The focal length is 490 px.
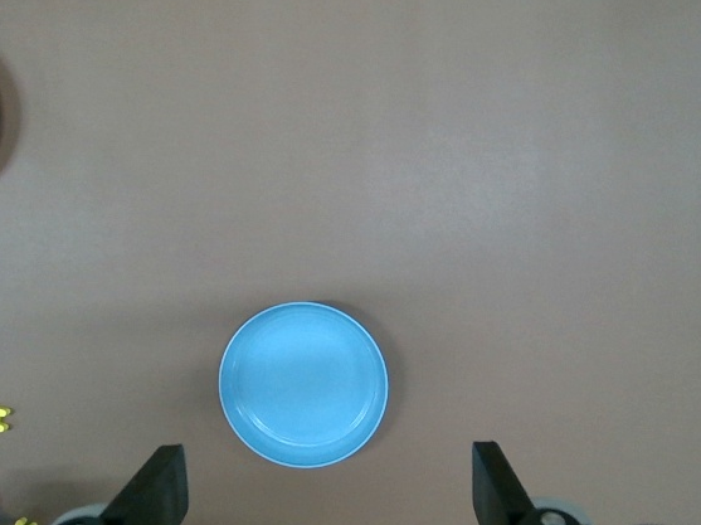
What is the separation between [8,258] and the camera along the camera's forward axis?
1.998 feet

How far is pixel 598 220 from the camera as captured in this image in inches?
21.76

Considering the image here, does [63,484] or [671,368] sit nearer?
[671,368]

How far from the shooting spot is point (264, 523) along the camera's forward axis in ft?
1.973

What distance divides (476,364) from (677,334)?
0.774 feet

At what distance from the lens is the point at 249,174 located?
0.581m

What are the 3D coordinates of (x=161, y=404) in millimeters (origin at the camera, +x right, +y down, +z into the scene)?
(-234, 176, 603)

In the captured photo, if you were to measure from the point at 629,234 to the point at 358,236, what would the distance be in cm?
31.4

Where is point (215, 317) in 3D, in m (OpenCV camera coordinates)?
(-0.163, 0.067, 0.592)

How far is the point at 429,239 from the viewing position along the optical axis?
569 millimetres

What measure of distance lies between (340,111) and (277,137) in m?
0.080

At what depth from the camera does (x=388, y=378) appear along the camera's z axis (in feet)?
1.903

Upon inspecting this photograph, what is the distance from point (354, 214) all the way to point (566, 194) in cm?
24.6

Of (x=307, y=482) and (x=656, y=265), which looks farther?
(x=307, y=482)

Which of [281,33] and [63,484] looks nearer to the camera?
[281,33]

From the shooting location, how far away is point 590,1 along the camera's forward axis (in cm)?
54.3

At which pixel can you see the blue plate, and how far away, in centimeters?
(303, 384), 58.3 centimeters

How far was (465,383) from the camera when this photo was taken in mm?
573
